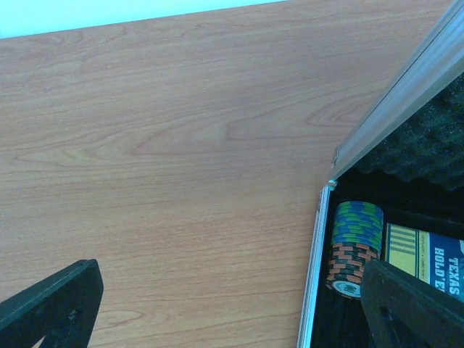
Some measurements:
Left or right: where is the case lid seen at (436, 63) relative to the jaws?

right

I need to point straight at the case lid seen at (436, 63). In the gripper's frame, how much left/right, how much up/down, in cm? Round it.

right by 8; up by 7

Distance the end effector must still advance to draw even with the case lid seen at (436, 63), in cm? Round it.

4

